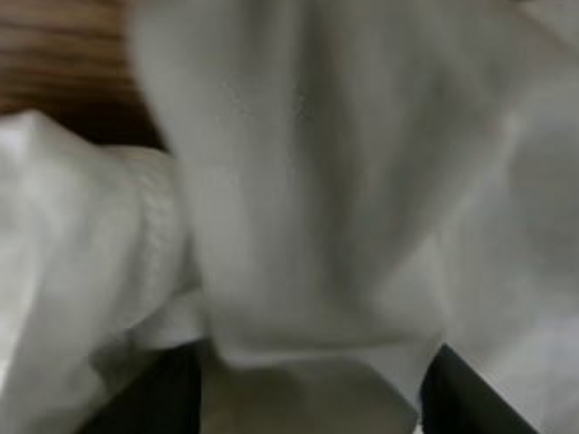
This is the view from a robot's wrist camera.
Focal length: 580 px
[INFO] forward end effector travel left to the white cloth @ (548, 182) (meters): 0.015
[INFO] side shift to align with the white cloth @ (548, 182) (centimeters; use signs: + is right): 4.0
